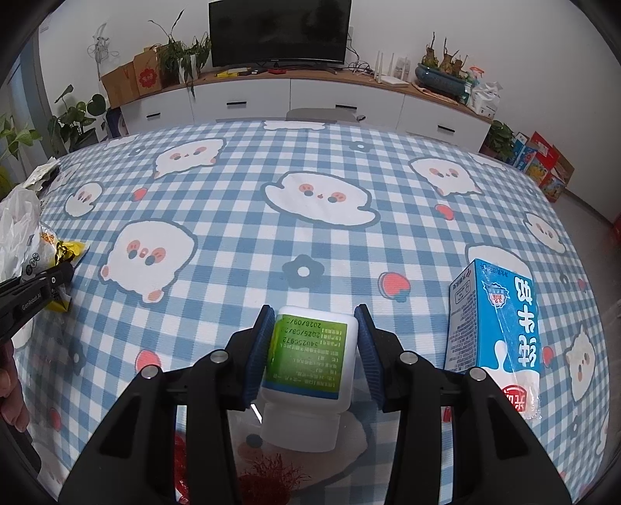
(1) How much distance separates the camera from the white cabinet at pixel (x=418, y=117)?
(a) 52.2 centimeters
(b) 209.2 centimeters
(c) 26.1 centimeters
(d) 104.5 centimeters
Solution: d
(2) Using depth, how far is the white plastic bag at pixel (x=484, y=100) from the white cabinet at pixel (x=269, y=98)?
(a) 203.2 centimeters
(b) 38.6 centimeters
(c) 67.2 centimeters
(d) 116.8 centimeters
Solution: d
